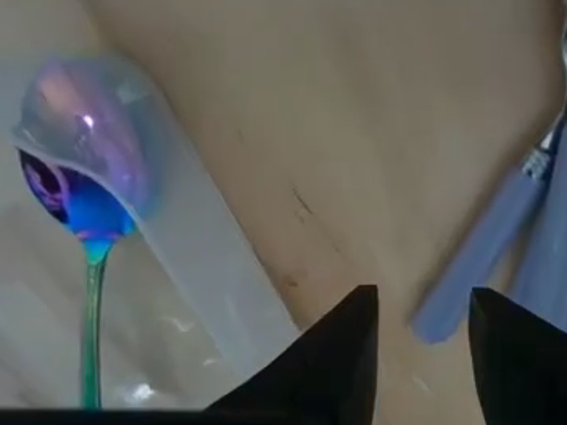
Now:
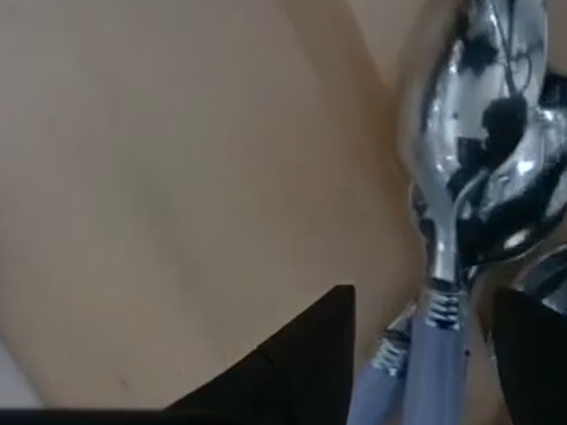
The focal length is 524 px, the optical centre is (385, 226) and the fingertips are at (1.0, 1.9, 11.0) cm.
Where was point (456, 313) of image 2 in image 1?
out of view
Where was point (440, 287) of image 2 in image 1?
out of view
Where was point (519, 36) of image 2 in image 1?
out of view
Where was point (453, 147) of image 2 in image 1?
out of view
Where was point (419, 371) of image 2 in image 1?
[563, 172]
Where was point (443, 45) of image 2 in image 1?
out of view
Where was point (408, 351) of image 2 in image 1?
[553, 157]
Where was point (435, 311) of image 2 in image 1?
out of view
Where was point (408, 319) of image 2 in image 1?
[556, 133]
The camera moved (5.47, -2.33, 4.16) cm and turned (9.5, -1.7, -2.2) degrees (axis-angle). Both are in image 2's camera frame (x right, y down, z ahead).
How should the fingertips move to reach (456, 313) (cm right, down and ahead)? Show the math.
Same point in image 1: out of view, so can't triangulate
Depth by eye ≈ 11.9 cm
Right of the camera = (x - centre x) × depth / focal length = (456 - 385) × 11.9 / 524 = 1.6 cm
Down from the camera = (y - centre y) × depth / focal length = (313 - 226) × 11.9 / 524 = 2.0 cm
Offset = (right, down, depth) - fingertips = (1.6, 2.0, 11.9) - (1.0, 1.9, 11.0) = (0.6, 0.1, 0.9) cm
Is that point where the fingertips would close? maybe
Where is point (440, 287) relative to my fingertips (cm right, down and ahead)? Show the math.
Same point in image 1: out of view, so can't triangulate
Depth by eye ≈ 11.7 cm
Right of the camera = (x - centre x) × depth / focal length = (440 - 385) × 11.7 / 524 = 1.2 cm
Down from the camera = (y - centre y) × depth / focal length = (287 - 226) × 11.7 / 524 = 1.4 cm
Offset = (right, down, depth) - fingertips = (1.2, 1.4, 11.7) - (1.0, 1.9, 11.0) = (0.2, -0.5, 0.7) cm
Is that point where the fingertips would close? maybe
